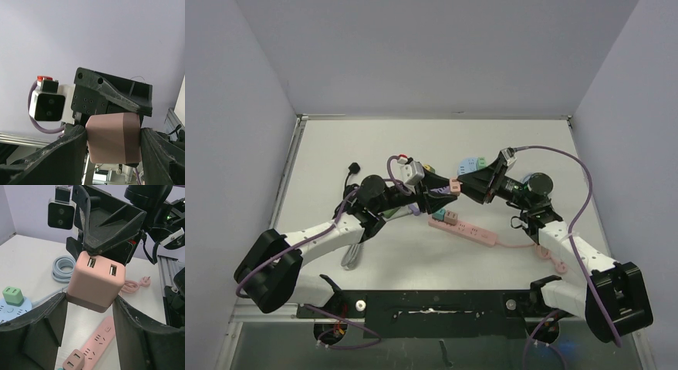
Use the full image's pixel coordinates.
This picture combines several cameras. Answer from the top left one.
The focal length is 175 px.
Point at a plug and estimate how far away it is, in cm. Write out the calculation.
Location: (113, 138)
Edges: (112, 113), (114, 164)
Size in pixels = sqrt((114 - 112)^2 + (164 - 113)^2) = 51 px
Physical size: about 4.2 cm
Distance from the camera = focal length * physical size / size in pixels = 175 * 4.2 / 51 = 14.4 cm
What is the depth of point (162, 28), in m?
0.71
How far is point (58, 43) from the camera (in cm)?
74.9
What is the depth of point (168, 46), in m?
0.74
